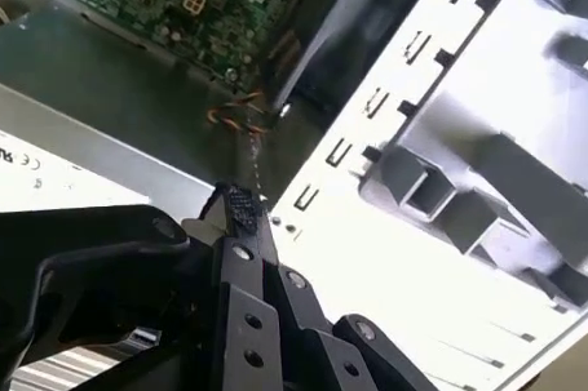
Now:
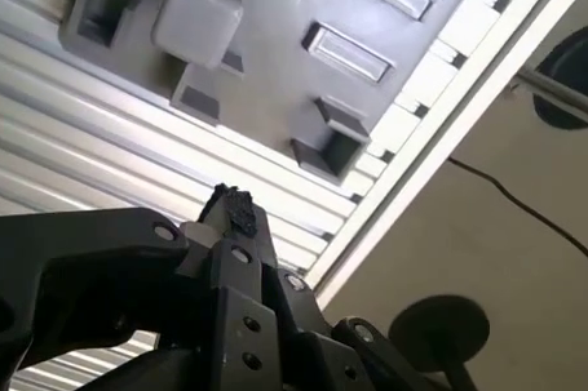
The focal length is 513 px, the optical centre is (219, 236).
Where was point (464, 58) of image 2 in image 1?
out of view
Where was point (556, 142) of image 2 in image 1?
out of view
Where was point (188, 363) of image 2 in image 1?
on the gripper
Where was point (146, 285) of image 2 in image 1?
on the gripper
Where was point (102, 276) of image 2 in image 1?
on the gripper
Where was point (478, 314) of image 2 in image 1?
hidden
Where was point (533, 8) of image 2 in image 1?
out of view
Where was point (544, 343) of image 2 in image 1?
out of view
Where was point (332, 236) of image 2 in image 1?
[532, 337]
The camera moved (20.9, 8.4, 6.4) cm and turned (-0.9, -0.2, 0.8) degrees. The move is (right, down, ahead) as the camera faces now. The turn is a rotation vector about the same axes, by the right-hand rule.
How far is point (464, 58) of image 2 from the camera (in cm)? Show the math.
Same point in image 1: out of view, so can't triangulate
Depth: about 34.0 cm
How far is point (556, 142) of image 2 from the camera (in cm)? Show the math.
Same point in image 1: out of view, so can't triangulate
Depth: about 120.7 cm
